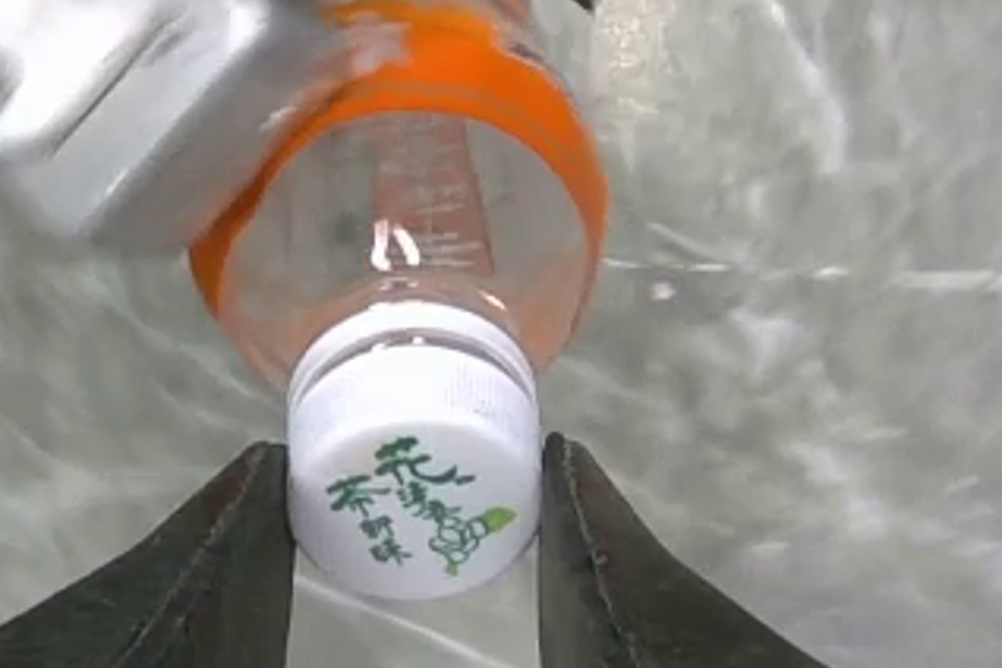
The width of the white cap at pixel (414,436) is 3cm.
Relative to the camera, the bottle at pixel (401,275) sits at a depth of 16cm.
The distance between the lens and the white cap at pixel (414,436) is 13cm.
